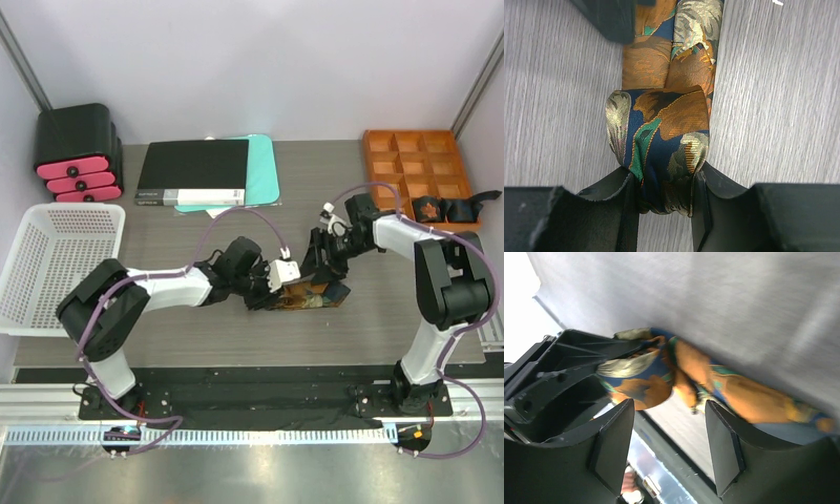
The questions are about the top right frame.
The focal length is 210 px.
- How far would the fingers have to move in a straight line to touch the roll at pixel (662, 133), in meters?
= 0.055
